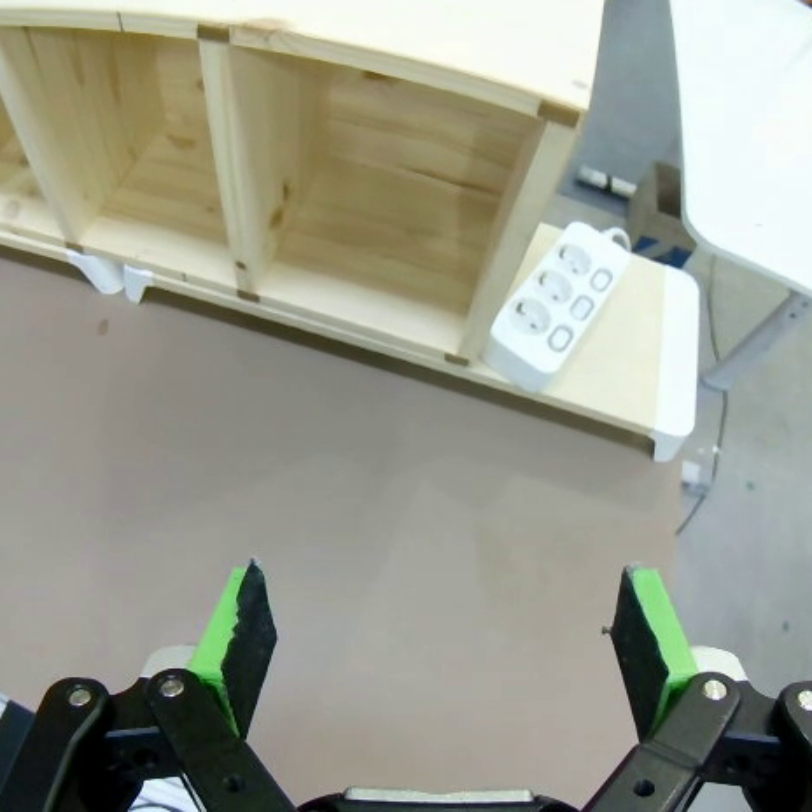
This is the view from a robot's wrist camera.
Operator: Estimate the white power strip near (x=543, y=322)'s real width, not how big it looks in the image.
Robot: Approximately 7.1 cm
